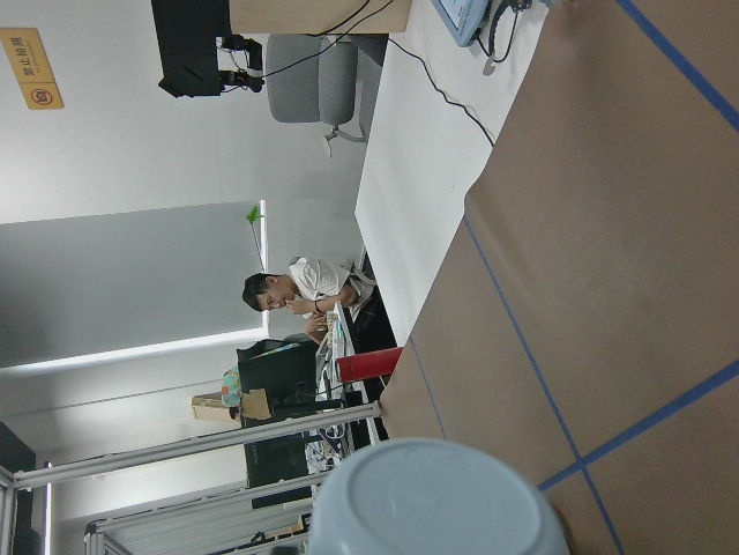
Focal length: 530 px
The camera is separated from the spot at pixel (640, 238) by 51 cm.
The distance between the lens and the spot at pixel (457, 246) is 89 cm.
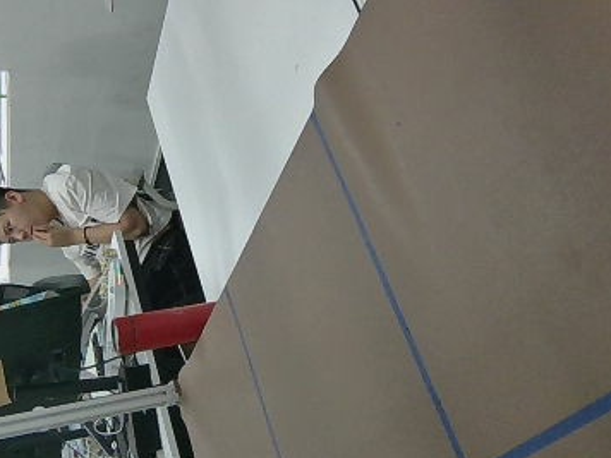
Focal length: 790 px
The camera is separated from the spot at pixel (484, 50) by 59 cm.
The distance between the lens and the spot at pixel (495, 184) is 60 cm.
